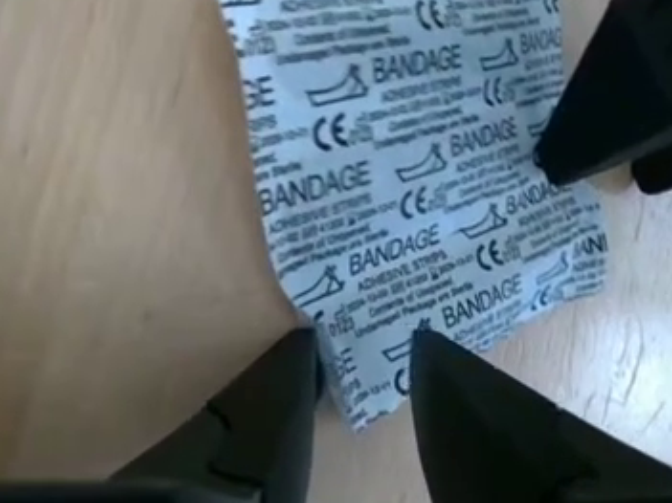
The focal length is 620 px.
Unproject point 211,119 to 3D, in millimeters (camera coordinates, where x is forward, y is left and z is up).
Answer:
(88, 18, 19)

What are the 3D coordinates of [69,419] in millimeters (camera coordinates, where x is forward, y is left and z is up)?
(79, 35, -22)

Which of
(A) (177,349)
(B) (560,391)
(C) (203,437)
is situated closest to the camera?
(C) (203,437)

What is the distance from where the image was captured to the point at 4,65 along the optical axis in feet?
0.236

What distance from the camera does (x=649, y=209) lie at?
0.524ft

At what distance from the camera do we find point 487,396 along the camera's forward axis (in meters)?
0.079

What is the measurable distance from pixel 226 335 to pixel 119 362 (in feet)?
0.053

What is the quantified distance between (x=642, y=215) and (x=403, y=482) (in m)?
0.093

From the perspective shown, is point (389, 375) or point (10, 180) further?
point (389, 375)

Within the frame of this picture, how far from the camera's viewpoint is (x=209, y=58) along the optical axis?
0.287 feet

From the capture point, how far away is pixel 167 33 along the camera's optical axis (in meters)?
0.083

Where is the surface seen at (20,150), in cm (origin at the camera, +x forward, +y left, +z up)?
(7.4, 3.8, 1.2)

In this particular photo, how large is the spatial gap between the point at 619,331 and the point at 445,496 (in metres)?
0.088

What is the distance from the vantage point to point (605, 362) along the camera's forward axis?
15.3cm

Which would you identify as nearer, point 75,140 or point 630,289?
point 75,140

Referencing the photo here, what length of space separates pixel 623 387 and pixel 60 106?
0.144 metres

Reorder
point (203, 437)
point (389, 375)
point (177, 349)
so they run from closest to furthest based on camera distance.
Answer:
point (203, 437), point (177, 349), point (389, 375)

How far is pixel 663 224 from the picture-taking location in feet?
0.534

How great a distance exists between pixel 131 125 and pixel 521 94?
0.274 feet

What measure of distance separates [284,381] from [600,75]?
0.303 ft

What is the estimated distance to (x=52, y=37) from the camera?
0.245ft

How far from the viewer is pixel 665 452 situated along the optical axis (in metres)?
0.169

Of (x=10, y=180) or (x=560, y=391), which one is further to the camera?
(x=560, y=391)
